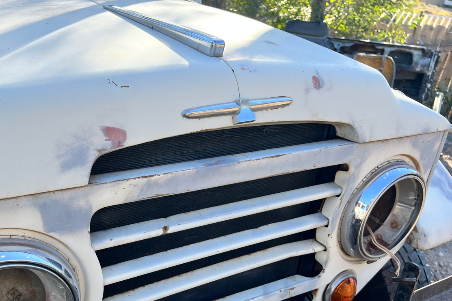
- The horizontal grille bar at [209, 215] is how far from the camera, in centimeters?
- 96.5 cm
